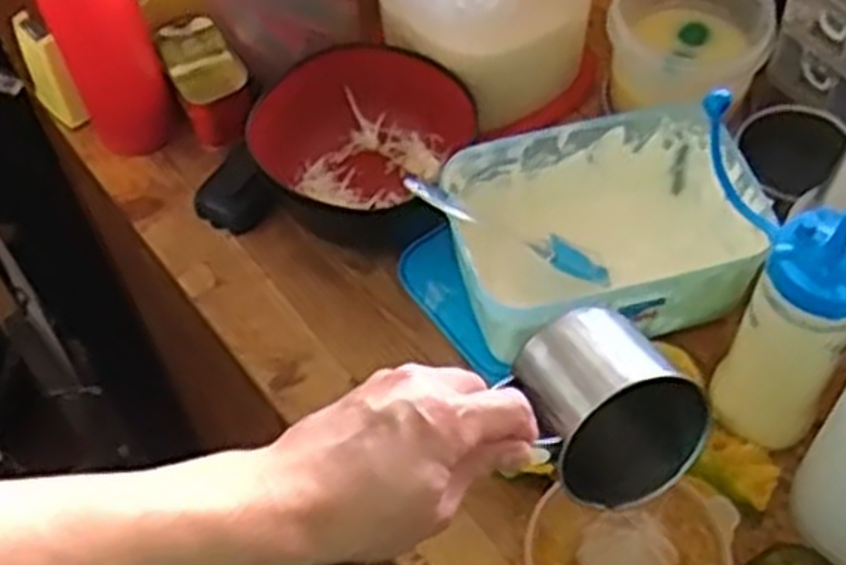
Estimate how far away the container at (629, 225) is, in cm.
71.7
